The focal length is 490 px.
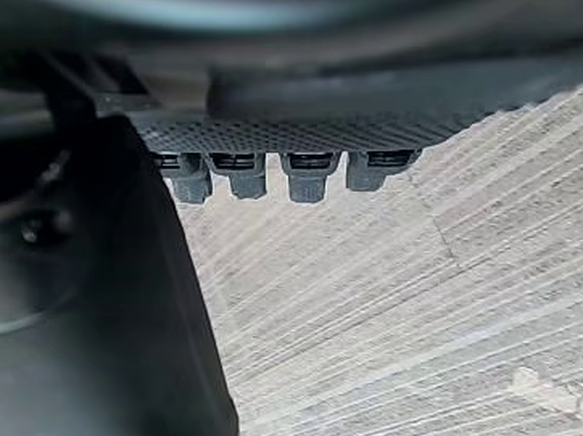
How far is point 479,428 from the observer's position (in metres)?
0.634

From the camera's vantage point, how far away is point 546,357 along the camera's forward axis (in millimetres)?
584

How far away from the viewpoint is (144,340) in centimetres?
5.2

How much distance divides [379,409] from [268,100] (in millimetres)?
745

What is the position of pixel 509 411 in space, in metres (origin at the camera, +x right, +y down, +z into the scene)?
(0.282, 0.250, 0.610)

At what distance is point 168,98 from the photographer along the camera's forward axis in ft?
0.214

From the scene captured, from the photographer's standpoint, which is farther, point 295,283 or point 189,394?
point 295,283

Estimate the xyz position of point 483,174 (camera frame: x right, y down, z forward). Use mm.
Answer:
(237, -51, 621)

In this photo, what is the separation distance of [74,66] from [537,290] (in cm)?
63.0

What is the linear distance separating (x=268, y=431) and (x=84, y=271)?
918 mm

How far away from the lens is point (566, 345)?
57.1 cm

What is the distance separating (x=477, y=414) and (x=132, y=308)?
691 millimetres

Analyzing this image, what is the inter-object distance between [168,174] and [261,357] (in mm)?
804

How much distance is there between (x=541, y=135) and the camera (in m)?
0.575

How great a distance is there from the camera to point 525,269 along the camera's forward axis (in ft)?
1.952

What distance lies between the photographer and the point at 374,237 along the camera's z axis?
0.719 metres

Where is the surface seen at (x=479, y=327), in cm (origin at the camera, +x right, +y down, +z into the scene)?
(24.5, 14.4, 63.1)

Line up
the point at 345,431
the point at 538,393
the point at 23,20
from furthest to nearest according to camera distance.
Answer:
the point at 345,431 → the point at 538,393 → the point at 23,20

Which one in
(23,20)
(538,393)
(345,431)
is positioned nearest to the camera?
(23,20)

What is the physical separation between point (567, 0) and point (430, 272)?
2.107 ft

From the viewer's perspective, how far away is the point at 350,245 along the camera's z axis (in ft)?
2.445

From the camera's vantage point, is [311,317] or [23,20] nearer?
[23,20]

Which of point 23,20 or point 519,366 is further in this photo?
point 519,366
